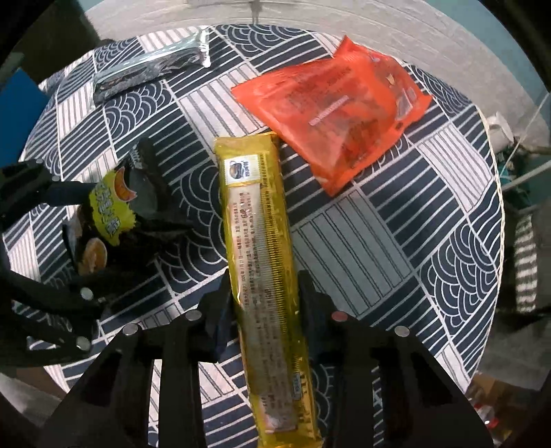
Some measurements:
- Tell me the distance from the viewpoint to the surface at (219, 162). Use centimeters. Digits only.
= 11.4
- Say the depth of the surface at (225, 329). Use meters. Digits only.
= 0.079
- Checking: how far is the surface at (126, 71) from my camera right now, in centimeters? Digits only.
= 13.0
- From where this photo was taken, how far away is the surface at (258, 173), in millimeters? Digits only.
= 111
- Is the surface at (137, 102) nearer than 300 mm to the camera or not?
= yep
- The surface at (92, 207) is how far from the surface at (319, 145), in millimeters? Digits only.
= 157
